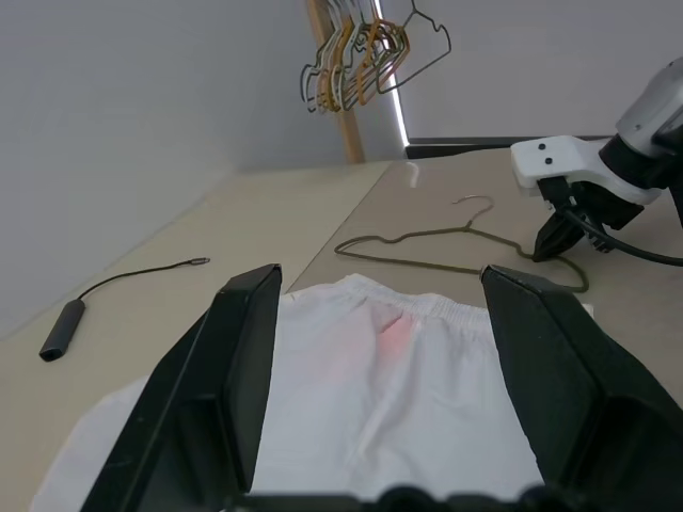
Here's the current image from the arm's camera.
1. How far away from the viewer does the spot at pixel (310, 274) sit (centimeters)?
51.2
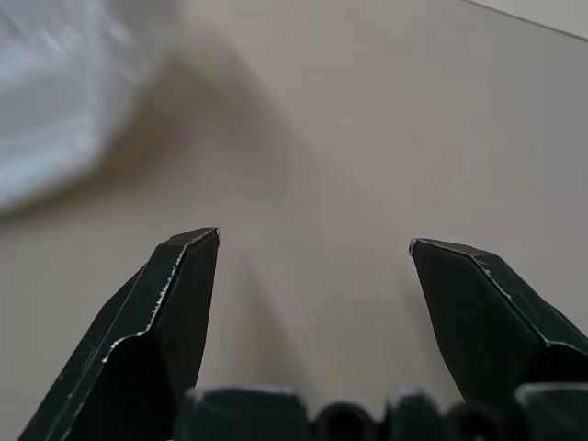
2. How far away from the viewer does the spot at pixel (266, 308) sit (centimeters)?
13.0
